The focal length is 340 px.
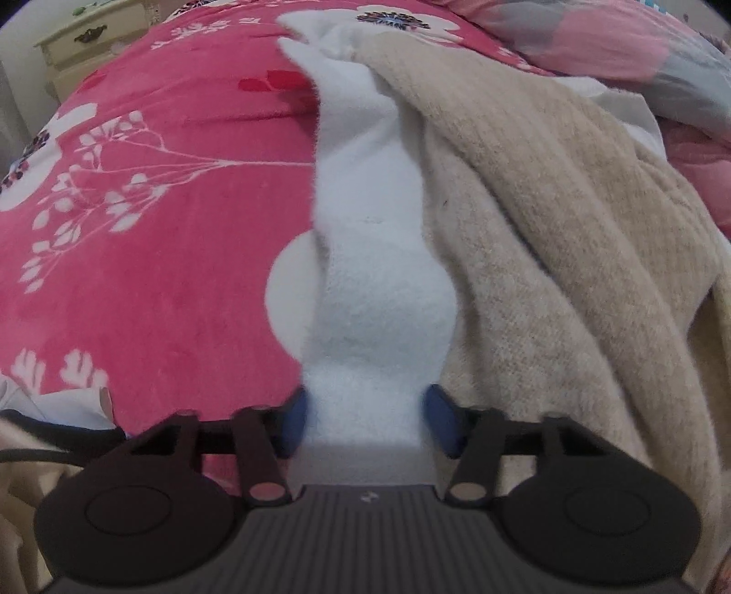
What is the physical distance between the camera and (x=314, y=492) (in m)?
0.061

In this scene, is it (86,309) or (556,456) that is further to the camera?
(86,309)

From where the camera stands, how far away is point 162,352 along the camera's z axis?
0.160 m

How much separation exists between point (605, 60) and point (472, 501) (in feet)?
1.870

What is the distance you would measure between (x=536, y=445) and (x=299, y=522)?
0.212 feet

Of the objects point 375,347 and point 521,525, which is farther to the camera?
point 375,347

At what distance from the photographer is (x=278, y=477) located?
63 mm

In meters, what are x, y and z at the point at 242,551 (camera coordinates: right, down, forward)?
(-0.021, 0.039, 0.041)

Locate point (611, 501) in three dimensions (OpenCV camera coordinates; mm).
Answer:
(46, 38, 46)

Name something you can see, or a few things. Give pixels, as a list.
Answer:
- cream drawer chest [87,36]
- beige knitted garment [548,228]
- pink flowered bed cover [160,251]

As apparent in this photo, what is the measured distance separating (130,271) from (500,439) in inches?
8.61

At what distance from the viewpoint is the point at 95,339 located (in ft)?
0.509

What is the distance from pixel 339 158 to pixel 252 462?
6.32 inches

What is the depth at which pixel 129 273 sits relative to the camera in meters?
0.176

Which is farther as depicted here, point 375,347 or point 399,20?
point 399,20

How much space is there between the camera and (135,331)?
162 mm

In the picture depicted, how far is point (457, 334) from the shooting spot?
140 mm

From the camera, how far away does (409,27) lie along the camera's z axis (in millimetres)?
420
